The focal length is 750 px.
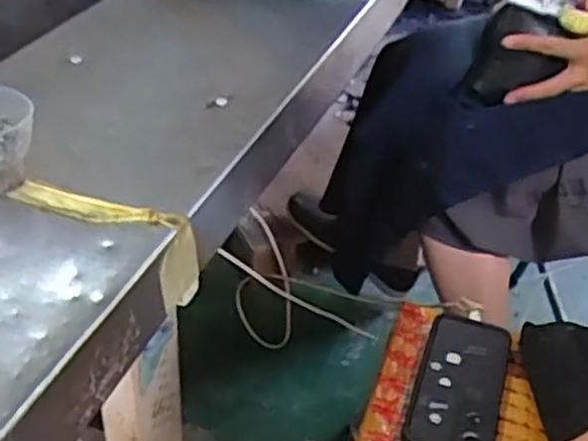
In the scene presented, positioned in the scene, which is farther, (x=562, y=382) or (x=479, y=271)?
(x=479, y=271)

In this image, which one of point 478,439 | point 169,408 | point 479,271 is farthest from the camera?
point 479,271

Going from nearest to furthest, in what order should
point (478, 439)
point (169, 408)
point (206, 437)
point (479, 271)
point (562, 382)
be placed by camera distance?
point (478, 439)
point (562, 382)
point (169, 408)
point (206, 437)
point (479, 271)

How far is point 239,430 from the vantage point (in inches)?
46.94

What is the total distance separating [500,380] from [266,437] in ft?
1.924

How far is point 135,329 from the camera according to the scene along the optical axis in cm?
43.7

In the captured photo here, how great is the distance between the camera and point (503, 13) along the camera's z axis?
996 mm

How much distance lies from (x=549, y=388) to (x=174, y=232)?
1.410ft

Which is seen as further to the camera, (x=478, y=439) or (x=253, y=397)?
(x=253, y=397)

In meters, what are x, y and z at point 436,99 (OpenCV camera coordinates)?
(0.192, -0.162, 0.998)

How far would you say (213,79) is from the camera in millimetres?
634

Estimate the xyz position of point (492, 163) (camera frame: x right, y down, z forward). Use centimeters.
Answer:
(24.7, -7.2, 92.1)

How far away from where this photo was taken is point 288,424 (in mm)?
1221

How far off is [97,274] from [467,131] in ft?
2.086

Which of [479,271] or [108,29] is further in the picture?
[479,271]

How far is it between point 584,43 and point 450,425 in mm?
530

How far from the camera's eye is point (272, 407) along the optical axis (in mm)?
1238

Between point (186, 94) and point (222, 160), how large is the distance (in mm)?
99

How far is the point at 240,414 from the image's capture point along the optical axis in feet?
3.980

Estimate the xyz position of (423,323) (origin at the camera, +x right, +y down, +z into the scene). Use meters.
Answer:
(0.133, 0.106, 0.755)

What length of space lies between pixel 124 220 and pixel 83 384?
112 mm

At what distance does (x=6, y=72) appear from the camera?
0.617 metres

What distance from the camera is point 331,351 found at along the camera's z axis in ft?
4.447
